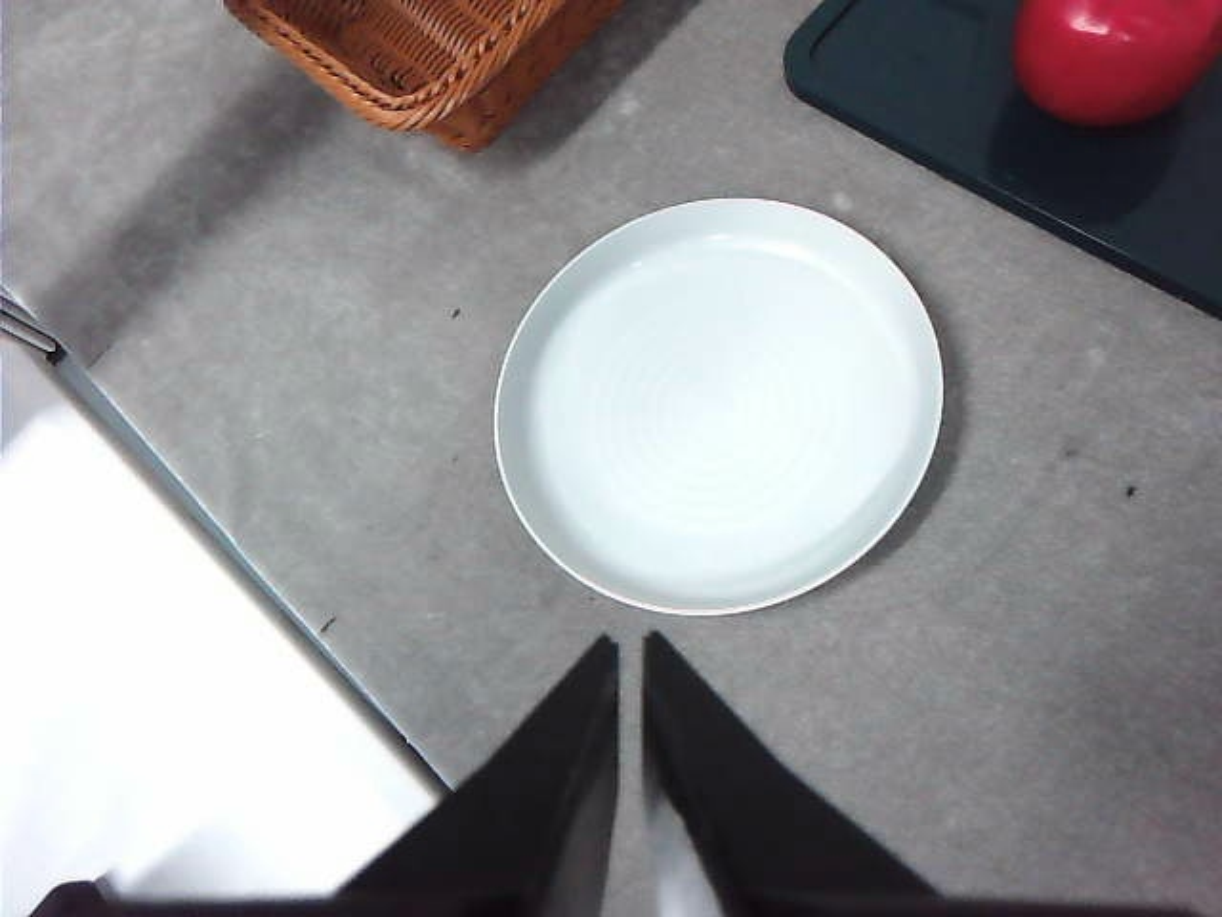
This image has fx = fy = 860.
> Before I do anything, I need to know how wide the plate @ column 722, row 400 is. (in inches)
7.3 inches.
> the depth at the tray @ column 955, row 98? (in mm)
386 millimetres.
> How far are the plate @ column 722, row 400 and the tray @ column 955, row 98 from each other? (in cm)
17.3 centimetres.
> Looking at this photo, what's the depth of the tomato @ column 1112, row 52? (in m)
0.317 metres.
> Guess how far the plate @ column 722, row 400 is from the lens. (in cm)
36.8 centimetres.
